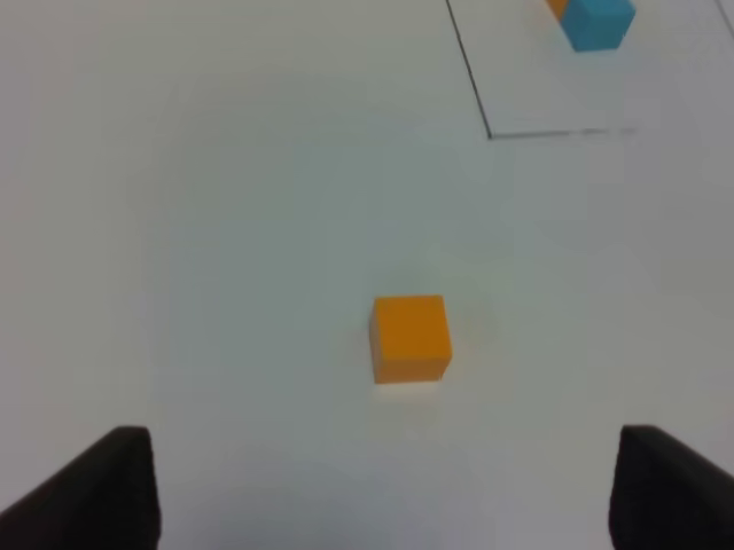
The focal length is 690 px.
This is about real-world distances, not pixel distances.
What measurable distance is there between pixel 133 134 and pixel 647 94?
14.84 inches

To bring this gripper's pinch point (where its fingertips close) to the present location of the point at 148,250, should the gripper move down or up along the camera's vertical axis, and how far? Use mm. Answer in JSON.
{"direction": "up", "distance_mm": 48}

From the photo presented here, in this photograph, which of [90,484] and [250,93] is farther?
[250,93]

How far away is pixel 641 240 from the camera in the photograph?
46.1cm

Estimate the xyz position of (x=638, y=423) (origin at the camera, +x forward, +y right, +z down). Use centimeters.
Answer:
(39.4, 14.9, 8.1)

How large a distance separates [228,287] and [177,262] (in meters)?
0.035

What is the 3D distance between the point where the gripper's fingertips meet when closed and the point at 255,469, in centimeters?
25.4

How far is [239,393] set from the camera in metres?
0.380

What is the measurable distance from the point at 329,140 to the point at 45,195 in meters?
0.185

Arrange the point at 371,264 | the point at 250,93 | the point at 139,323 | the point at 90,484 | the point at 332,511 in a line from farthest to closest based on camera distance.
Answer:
the point at 250,93 > the point at 371,264 > the point at 139,323 > the point at 332,511 > the point at 90,484

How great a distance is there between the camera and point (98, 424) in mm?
363

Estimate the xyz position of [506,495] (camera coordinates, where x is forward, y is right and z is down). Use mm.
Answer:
(366, 70, 113)

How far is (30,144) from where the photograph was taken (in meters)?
0.457

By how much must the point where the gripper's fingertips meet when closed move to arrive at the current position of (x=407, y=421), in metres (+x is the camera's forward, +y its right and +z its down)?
(0.258, 0.015, 0.048)

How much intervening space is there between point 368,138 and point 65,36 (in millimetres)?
236

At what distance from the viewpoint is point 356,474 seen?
36.3 centimetres

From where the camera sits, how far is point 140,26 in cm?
52.3

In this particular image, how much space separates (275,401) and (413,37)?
315 mm

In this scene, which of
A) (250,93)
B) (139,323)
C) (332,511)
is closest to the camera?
(332,511)

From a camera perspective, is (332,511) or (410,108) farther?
(410,108)

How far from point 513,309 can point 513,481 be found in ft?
0.342

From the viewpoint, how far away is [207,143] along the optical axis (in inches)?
18.55

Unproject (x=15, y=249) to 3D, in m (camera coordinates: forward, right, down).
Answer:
(0.414, -0.211, -0.018)

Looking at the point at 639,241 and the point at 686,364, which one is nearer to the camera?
the point at 686,364

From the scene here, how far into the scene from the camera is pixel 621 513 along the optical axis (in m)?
0.115

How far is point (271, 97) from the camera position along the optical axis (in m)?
0.499

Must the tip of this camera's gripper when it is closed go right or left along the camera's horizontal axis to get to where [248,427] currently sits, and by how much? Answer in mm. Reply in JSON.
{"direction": "left", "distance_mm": 70}
